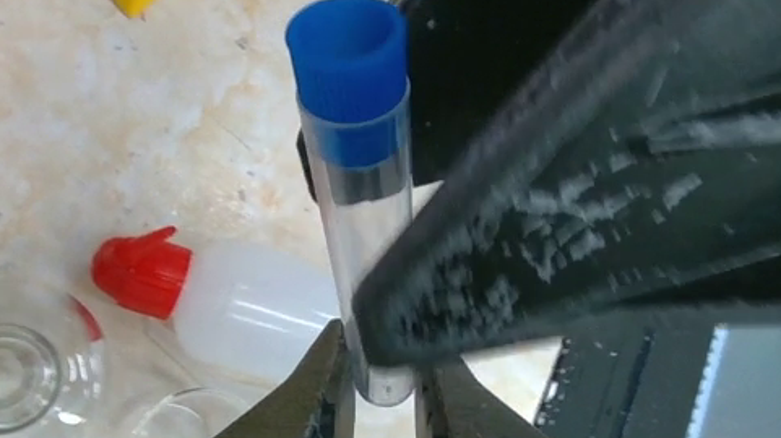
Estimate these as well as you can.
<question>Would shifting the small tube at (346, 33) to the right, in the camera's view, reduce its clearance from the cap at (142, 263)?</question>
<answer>no</answer>
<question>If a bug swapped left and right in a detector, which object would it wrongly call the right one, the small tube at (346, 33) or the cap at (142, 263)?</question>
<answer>the cap</answer>
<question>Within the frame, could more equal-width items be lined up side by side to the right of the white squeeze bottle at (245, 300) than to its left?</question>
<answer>yes</answer>
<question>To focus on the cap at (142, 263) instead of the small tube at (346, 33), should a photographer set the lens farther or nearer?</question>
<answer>farther</answer>
